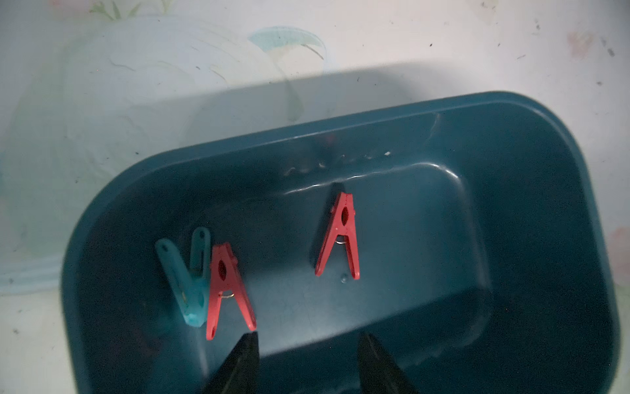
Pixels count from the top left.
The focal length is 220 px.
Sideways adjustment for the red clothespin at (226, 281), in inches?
left 2.0 in
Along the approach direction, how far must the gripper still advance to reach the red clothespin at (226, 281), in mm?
~41 mm
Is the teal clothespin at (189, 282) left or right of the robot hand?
left
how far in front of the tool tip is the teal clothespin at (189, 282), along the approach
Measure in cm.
~3.7 cm
